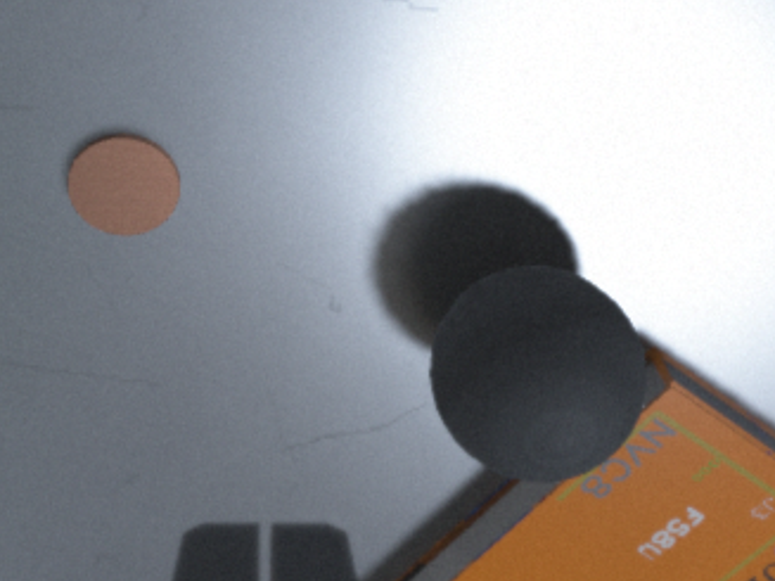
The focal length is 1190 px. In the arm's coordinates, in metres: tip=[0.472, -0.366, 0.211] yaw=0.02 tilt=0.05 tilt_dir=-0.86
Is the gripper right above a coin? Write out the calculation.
Coin: at (124, 183)
Going straight down, the gripper lands at: (244, 9)
Gap right in the picture ≈ -0.023 m
Gap up in the picture ≈ -0.034 m
Picture right, in the arm's axes = (cos(yaw), sin(yaw)) = (cos(0.02), sin(0.02)) = (1.000, 0.020)
Picture up, in the arm's axes = (-sin(yaw), cos(yaw)) = (-0.020, 1.000)
Move = gap right × picture right + gap up × picture up = -0.023 × (1.000, 0.020) + (-0.034) × (-0.020, 1.000) = (-0.022, -0.034) m
Target = tip + move = (0.472, -0.366) + (-0.022, -0.034) = (0.450, -0.400) m
Length of the move = √((-0.022)² + (-0.034)²) = 0.040 m
Lined up (within 0.02 m)? 0.040 ≥ 0.02, so no
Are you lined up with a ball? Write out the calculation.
Ball: at (539, 373)
Going straight down, the gripper lands at: (244, 9)
Gap right in the picture ≈ 0.049 m
Gap up in the picture ≈ -0.053 m
Picture right, in the arm's axes = (cos(yaw), sin(yaw)) = (cos(0.02), sin(0.02)) = (1.000, 0.020)
Picture up, in the arm's axes = (-sin(yaw), cos(yaw)) = (-0.020, 1.000)
Move = gap right × picture right + gap up × picture up = 0.049 × (1.000, 0.020) + (-0.053) × (-0.020, 1.000) = (0.050, -0.052) m
Target = tip + move = (0.472, -0.366) + (0.050, -0.052) = (0.522, -0.418) m
Length of the move = √(0.050² + (-0.052)²) = 0.072 m
Lined up (within 0.02 m)? 0.072 ≥ 0.02, so no
